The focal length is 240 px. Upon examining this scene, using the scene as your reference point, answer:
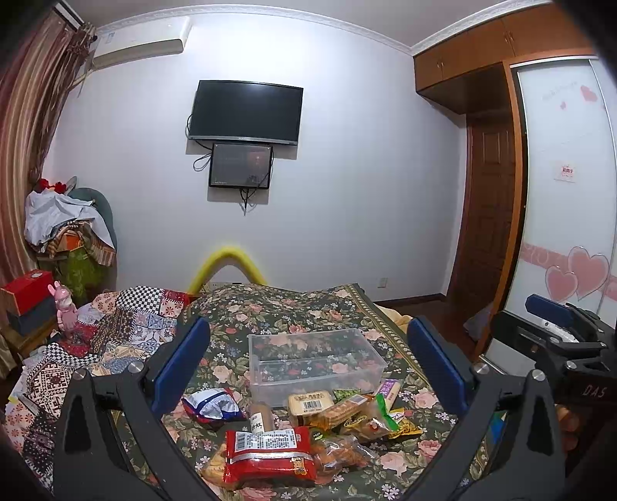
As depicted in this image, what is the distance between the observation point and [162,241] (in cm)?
140.8

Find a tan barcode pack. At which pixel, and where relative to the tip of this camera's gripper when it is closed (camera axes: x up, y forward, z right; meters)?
(310, 403), offset (-0.222, 0.205, 0.002)

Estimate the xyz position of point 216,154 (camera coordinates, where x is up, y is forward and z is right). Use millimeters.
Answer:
(593, 1325, -582)

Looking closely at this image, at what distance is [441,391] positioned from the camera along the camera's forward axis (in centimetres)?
7.4

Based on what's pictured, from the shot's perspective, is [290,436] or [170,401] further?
[290,436]

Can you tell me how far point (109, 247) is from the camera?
1.14 meters

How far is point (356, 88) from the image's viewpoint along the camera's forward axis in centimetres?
153.1

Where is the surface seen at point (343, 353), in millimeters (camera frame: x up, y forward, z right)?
(-260, 548, 85)

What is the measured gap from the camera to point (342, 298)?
0.86m

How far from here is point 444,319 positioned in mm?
1863

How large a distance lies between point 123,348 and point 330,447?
755mm

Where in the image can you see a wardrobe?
(567,192)

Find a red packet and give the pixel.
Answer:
(269, 453)

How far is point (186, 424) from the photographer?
0.28 metres

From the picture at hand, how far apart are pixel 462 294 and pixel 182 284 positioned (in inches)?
97.74

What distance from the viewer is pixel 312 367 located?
1.617 ft

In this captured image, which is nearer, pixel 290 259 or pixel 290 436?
pixel 290 436

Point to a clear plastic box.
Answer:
(316, 362)

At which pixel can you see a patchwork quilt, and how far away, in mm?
[115,331], 689 mm

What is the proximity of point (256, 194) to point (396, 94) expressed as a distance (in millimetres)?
1472

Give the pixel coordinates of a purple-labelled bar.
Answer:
(387,390)

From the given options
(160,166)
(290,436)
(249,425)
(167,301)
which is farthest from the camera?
(160,166)

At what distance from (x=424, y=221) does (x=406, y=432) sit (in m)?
2.03
